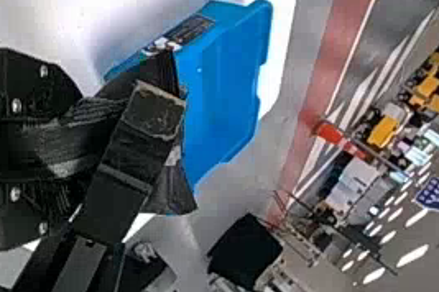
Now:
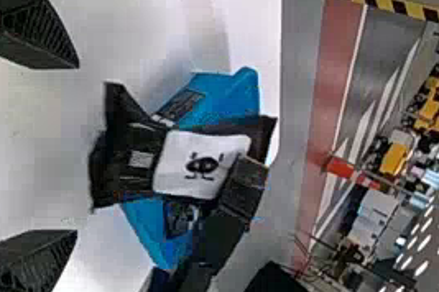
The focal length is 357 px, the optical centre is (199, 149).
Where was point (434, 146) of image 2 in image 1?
[425, 124]
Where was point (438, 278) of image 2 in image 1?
[402, 247]
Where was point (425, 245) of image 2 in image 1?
[395, 216]
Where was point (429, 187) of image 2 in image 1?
[411, 163]
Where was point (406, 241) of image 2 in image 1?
[379, 211]
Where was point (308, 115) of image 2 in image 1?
[308, 75]
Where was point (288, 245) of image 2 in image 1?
[267, 199]
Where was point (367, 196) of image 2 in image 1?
[351, 163]
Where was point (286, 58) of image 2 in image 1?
[296, 11]
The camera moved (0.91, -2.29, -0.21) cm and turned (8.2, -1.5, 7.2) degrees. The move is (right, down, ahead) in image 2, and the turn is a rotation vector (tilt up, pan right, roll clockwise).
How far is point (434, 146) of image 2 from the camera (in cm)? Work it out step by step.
Match in image 1: (425, 124)
Lens distortion: small
With the camera's turn undone = (425, 124) rotated by (-8.2, 1.5, -7.2) degrees = (435, 146)
Disparity in x = 435 - 434 = 1 px, too small to triangulate
Depth by eye ≈ 748.8 cm
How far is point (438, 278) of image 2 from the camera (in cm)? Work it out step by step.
Match in image 1: (402, 247)
Lens distortion: small
With the camera's turn undone = (402, 247) rotated by (-8.2, 1.5, -7.2) degrees = (439, 277)
Disparity in x = 439 - 438 = 1 px, too small to triangulate
Depth by eye ≈ 541.6 cm
